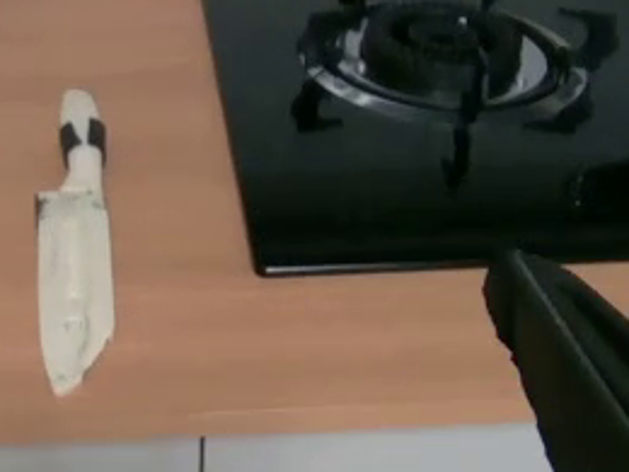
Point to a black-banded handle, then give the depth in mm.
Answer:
(81, 136), 491 mm

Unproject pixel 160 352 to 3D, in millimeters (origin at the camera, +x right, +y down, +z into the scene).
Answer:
(-78, 59, 391)

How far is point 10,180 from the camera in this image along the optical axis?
1.567ft

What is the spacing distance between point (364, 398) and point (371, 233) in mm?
114

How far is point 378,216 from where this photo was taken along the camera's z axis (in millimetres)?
484

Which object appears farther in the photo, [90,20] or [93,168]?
[90,20]

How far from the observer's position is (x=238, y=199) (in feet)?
1.596

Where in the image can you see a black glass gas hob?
[538, 119]

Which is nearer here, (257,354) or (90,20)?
(257,354)

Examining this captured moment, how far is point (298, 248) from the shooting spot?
1.495 ft

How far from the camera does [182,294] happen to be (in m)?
0.421

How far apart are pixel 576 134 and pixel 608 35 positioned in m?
0.152

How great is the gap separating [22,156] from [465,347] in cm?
29.8

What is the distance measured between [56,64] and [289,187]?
8.96 inches

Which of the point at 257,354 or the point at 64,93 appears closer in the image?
the point at 257,354

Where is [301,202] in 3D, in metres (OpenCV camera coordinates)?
(-0.011, -0.020, 0.487)

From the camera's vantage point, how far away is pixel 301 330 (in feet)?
1.359

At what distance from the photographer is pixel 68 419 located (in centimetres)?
35.8

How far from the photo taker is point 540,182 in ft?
1.733
